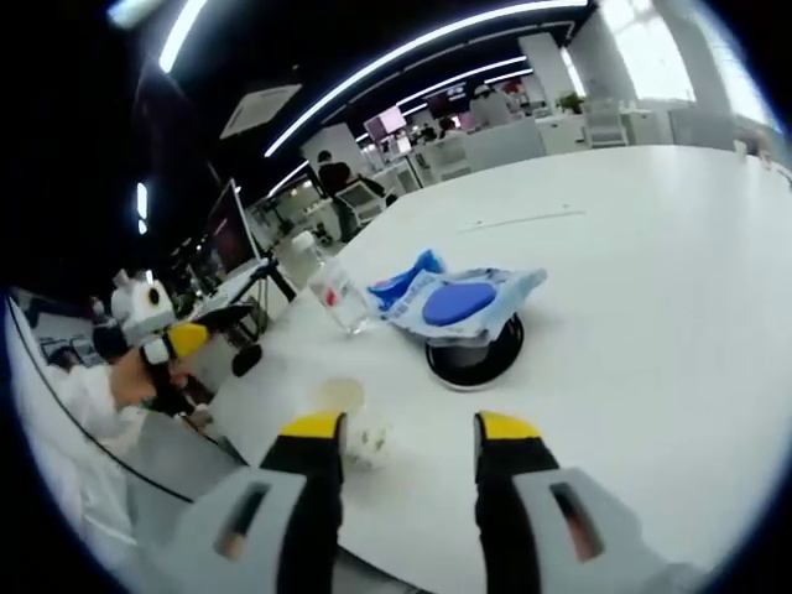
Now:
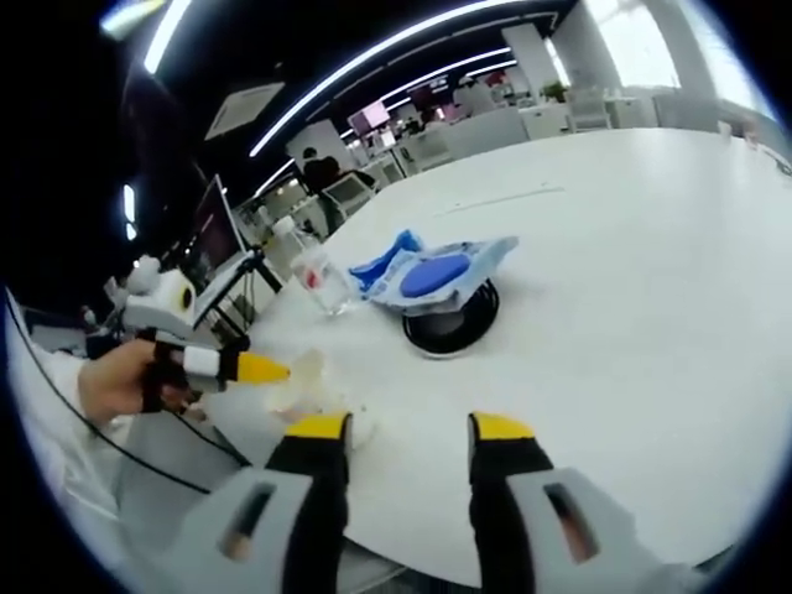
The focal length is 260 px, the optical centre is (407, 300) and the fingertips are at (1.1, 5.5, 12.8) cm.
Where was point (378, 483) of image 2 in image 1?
[393, 504]
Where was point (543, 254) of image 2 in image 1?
[565, 280]
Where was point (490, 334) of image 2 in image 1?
[515, 368]
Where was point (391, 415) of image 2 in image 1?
[412, 443]
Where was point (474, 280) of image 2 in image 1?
[502, 315]
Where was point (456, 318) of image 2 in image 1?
[481, 352]
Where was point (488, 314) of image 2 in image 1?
[513, 348]
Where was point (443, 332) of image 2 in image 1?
[467, 363]
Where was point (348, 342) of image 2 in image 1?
[367, 364]
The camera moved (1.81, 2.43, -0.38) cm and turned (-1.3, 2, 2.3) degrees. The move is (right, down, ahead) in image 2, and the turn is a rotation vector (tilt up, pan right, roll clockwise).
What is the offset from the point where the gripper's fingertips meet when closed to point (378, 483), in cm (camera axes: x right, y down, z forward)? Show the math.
Match in image 1: (393, 504)
Lens distortion: too large to triangulate
Depth ≈ 17.4 cm
Right of the camera ≈ -2.4 cm
Down from the camera ≈ 15.0 cm
From the fingertips = (right, down, depth) - fingertips = (-2.4, 15.0, 17.4) - (1.1, 5.5, 12.8) = (-3.5, 9.5, 4.6) cm
Between the fingers? no
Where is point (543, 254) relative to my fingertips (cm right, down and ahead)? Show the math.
Match in image 1: (565, 280)
Lens distortion: too large to triangulate
Depth ≈ 29.6 cm
Right of the camera ≈ 17.4 cm
Down from the camera ≈ -5.9 cm
From the fingertips = (right, down, depth) - fingertips = (17.4, -5.9, 29.6) - (1.1, 5.5, 12.8) = (16.3, -11.4, 16.8) cm
Between the fingers? no
